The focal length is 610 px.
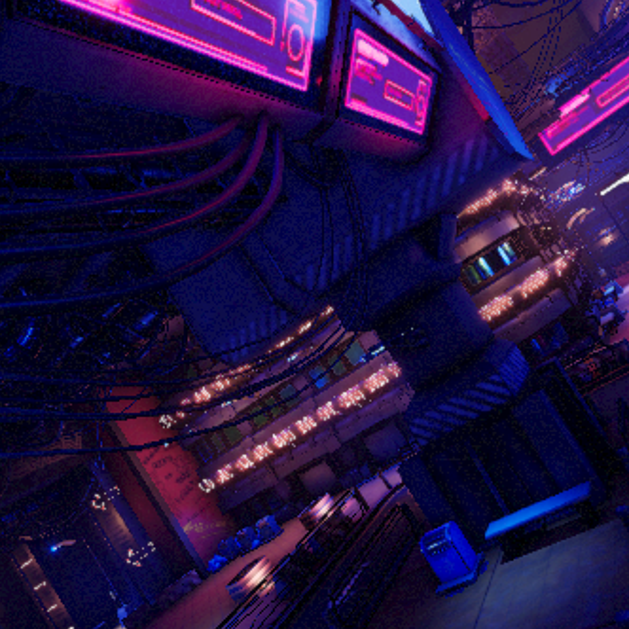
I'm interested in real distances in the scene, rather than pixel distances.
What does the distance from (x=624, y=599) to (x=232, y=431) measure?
30.1 m

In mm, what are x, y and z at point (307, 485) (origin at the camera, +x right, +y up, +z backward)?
(-305, -10195, -35224)

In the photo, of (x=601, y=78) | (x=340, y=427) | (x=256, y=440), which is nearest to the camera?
(x=340, y=427)

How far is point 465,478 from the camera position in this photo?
14.0m

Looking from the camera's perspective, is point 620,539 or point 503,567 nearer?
point 620,539

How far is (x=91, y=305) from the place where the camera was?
3731 mm

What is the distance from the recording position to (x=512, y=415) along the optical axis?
1331 centimetres

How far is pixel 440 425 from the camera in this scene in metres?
14.5

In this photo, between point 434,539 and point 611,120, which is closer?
point 434,539

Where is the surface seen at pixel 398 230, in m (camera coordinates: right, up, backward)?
(1.98, 1.89, -13.99)

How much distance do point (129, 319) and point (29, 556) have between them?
1018 inches

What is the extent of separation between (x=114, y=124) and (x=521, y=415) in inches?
434

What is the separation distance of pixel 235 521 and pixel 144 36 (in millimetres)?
36312

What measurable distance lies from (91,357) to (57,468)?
13476mm

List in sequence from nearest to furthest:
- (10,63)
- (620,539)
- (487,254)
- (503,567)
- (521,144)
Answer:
(10,63) → (620,539) → (503,567) → (521,144) → (487,254)

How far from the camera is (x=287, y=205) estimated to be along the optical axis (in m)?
14.5

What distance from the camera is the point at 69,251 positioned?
3623mm

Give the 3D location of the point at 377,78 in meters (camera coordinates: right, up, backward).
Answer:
(1.03, 3.65, -9.70)

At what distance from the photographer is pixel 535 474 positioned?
1326 cm

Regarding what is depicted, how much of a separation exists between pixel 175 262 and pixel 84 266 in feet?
11.5

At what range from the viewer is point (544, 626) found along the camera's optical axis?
9.54m

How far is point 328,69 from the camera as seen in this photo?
804 cm

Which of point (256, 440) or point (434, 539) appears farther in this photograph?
point (256, 440)
